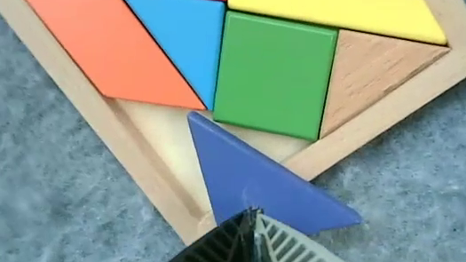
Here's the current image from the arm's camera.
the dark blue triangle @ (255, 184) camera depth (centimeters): 13.2
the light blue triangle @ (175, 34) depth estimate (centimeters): 12.8
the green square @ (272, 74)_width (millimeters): 36
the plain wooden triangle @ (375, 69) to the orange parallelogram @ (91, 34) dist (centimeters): 9.2
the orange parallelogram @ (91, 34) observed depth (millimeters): 131
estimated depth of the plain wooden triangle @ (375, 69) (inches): 4.9
